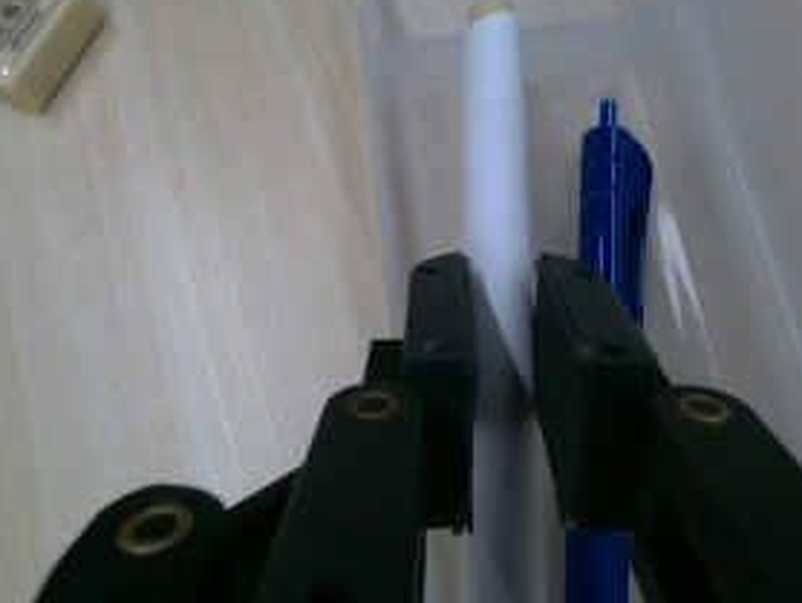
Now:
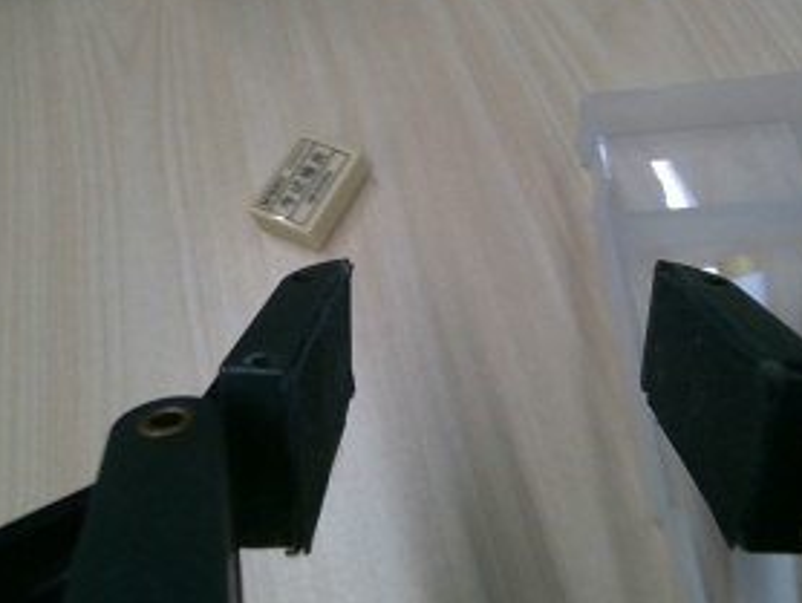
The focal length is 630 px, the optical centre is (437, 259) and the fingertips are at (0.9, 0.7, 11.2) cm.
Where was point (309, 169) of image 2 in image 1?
[13, 8]
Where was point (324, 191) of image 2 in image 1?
[31, 35]
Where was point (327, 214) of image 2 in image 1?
[40, 64]
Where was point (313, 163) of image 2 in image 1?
[17, 0]
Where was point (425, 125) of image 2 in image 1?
out of view
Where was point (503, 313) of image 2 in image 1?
[258, 175]
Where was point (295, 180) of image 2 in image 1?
out of view
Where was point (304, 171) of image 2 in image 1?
[6, 10]
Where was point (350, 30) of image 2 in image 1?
out of view
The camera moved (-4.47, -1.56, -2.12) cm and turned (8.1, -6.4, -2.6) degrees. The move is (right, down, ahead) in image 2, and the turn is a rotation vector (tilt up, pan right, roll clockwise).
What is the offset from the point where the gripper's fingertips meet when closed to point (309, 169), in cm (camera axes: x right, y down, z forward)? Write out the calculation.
In image 1: (13, 8)
Lens distortion: small
With the camera's turn undone = (13, 8) rotated by (-8.1, 6.4, 2.6) degrees = (133, 103)
Shift in x = 133 − 309 = -176 px
Pixels from centre = 133 − 437 = -304 px
Depth = (focal length × move right − pixels from centre × move ahead) / shift = (630 × (-4.47) − (-304) × (-2.12)) / (-176) = (-2816.1 − 644.48) / (-176) = -3460.58 / (-176) = 19.7 cm
Right of the camera = (x − centre x) × depth / focal length = (309 − 437) × 19.7 / 630 = -4.0 cm
Down from the camera = (y − centre y) × depth / focal length = (169 − 259) × 19.7 / 630 = -2.8 cm
Offset = (right, down, depth) − fingertips = (-4.0, -2.8, 19.7) − (0.9, 0.7, 11.2) = (-4.9, -3.5, 8.5) cm
Would closing now pinch that exact spot? no
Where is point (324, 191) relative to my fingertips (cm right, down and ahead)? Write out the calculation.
In image 1: (31, 35)
Lens distortion: small
With the camera's turn undone = (31, 35) rotated by (-8.1, 6.4, 2.6) degrees = (145, 127)
Shift in x = 145 − 324 = -179 px
Pixels from centre = 145 − 437 = -292 px
Depth = (focal length × move right − pixels from centre × move ahead) / shift = (630 × (-4.47) − (-292) × (-2.12)) / (-179) = (-2816.1 − 619.04) / (-179) = -3435.14 / (-179) = 19.2 cm
Right of the camera = (x − centre x) × depth / focal length = (324 − 437) × 19.2 / 630 = -3.4 cm
Down from the camera = (y − centre y) × depth / focal length = (191 − 259) × 19.2 / 630 = -2.1 cm
Offset = (right, down, depth) − fingertips = (-3.4, -2.1, 19.2) − (0.9, 0.7, 11.2) = (-4.3, -2.8, 8.0) cm
Would closing now pinch that exact spot? no
